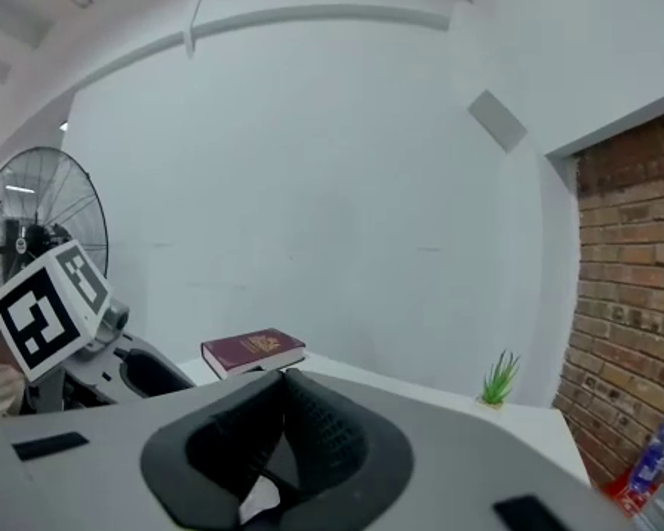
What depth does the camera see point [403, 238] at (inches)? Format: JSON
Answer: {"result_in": 35.1}
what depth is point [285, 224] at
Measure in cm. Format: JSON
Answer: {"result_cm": 87.0}
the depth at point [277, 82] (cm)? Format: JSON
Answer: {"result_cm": 83.7}
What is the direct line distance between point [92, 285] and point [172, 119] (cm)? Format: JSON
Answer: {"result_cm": 118.6}
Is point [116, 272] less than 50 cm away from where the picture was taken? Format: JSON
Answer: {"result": false}
